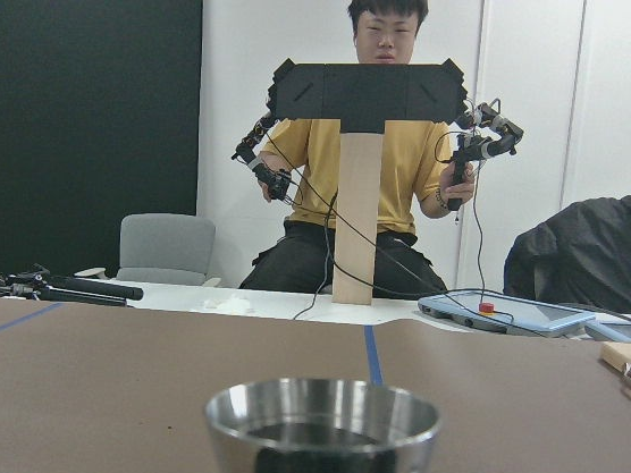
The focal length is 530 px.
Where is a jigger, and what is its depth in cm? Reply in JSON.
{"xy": [325, 458], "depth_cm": 16.1}
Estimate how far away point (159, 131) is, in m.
2.410
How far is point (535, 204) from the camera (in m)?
2.401
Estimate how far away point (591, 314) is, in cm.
107.6
